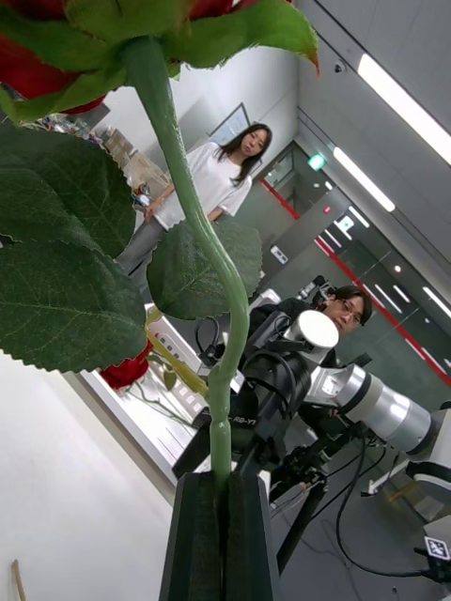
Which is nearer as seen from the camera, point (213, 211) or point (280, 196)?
point (213, 211)

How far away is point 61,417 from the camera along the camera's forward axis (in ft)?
1.859

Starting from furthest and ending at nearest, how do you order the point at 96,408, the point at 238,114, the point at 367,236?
the point at 367,236 → the point at 238,114 → the point at 96,408

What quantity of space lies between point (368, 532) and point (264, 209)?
4342 millimetres

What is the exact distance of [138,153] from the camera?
267.4 centimetres

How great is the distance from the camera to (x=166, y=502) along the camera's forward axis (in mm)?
613

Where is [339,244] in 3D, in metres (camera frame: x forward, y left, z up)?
(5.369, -1.693, 0.820)

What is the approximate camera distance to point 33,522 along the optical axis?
0.421 metres

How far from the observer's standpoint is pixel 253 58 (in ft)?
10.874

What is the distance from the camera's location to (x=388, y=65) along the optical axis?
9.499 ft

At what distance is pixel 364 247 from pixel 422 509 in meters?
3.895

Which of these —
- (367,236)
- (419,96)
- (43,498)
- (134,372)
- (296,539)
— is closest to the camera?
(43,498)

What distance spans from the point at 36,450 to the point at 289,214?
5.509 m

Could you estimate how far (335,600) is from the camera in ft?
7.619

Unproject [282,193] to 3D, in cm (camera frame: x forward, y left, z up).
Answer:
(564.0, -90.1, 164.0)

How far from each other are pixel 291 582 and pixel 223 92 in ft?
12.446

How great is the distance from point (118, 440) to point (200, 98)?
10.692 feet

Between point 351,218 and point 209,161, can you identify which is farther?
point 351,218

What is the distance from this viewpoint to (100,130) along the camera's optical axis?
2.629 m

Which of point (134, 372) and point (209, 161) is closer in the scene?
point (134, 372)

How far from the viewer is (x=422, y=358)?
5.079 metres

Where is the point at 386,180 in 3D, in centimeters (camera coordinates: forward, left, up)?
(440.2, -196.0, 144.6)

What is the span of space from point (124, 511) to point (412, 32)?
3.224 metres
